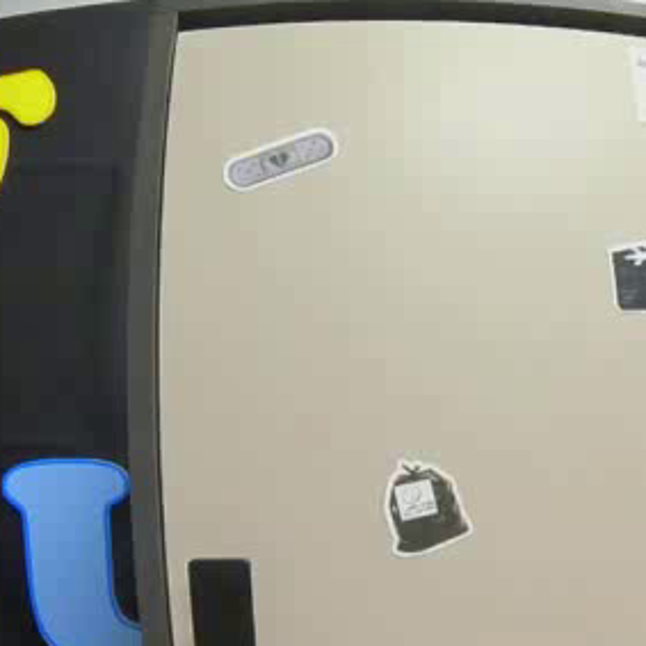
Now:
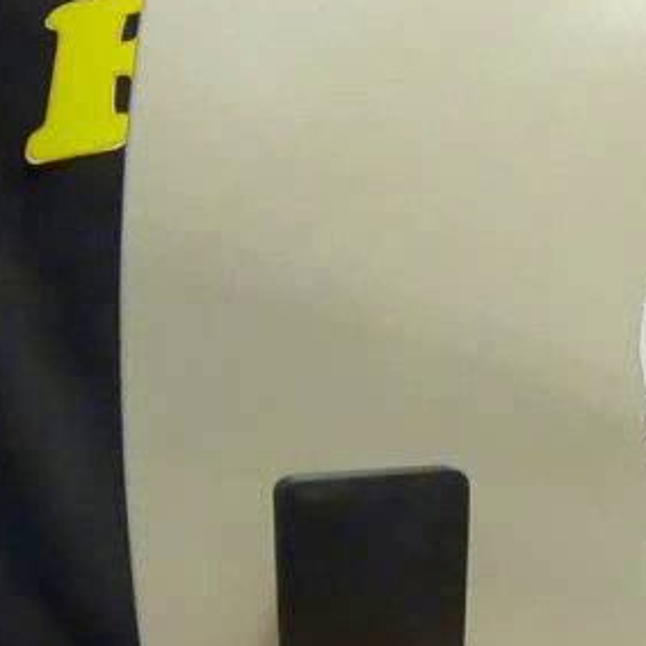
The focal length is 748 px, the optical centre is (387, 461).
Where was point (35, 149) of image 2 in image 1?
out of view
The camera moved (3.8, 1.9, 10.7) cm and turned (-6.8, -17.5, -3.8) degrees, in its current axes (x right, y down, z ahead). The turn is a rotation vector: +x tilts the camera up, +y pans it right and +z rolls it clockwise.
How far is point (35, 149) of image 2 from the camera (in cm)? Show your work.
In image 1: out of view, so can't triangulate
Estimated depth ≈ 68.5 cm
